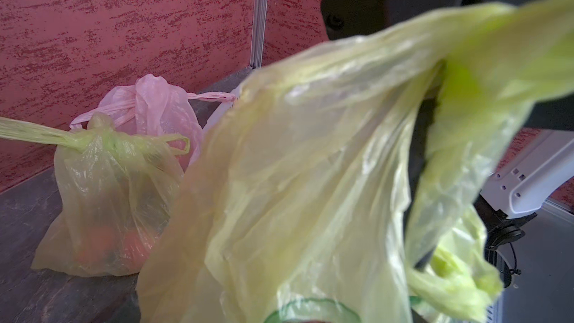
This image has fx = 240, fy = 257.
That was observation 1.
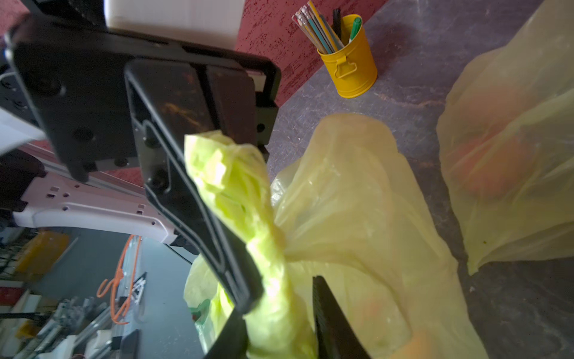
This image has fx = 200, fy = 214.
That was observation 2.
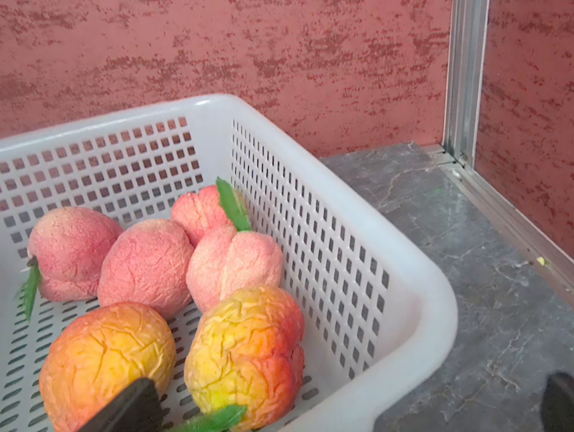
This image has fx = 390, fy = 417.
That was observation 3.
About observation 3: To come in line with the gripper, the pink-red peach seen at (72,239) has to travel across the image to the right.
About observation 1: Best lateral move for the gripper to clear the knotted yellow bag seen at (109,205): right.
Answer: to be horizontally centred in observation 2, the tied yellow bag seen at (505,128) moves left.
